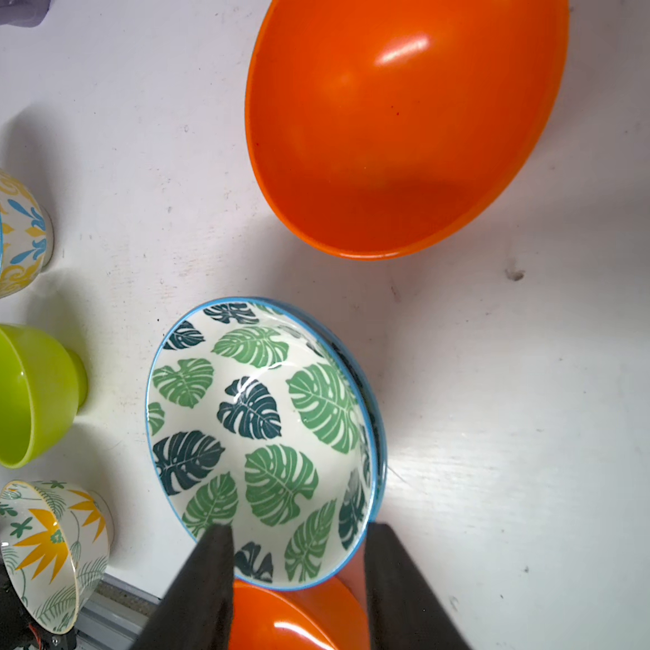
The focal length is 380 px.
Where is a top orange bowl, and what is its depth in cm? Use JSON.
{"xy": [401, 96], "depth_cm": 17.1}
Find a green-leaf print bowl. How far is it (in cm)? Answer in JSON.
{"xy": [263, 430], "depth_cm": 20.7}
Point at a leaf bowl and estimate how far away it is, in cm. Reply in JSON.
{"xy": [59, 581], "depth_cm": 33.2}
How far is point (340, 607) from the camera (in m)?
0.18
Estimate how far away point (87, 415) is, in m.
0.34
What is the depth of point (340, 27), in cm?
15.5
